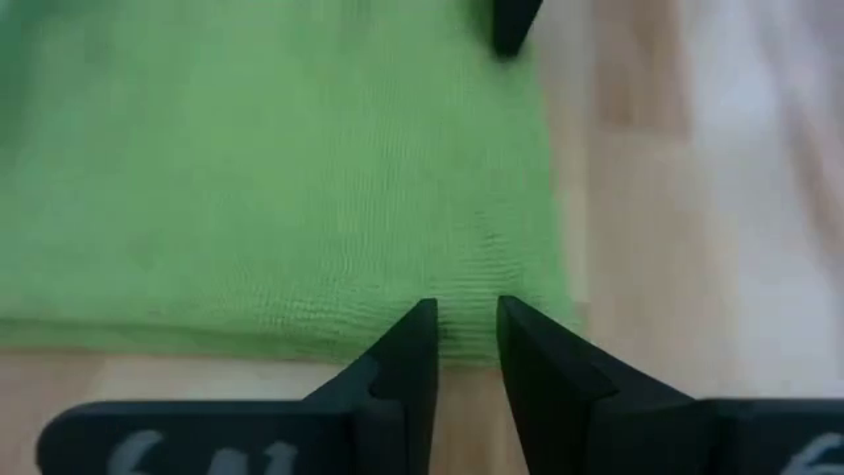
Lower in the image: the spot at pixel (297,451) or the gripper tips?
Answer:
the spot at pixel (297,451)
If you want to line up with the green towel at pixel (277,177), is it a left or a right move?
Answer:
left
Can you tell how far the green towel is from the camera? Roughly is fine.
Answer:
5 inches
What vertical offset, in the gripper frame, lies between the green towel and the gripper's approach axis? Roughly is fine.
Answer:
1 inch up
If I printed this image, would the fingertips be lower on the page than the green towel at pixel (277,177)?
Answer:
yes
